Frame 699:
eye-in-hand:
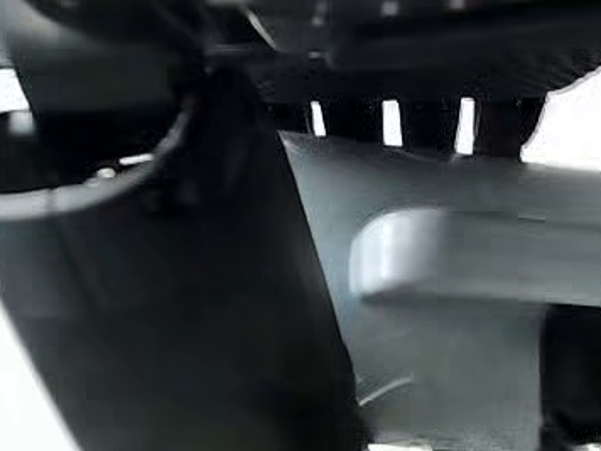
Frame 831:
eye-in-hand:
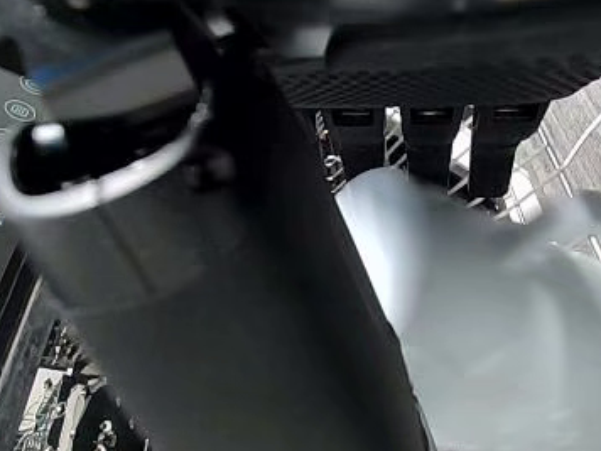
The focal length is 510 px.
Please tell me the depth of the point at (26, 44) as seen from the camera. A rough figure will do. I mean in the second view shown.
2 inches
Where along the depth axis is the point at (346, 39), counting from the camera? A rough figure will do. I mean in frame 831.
2 inches
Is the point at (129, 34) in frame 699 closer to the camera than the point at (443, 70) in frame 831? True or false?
true
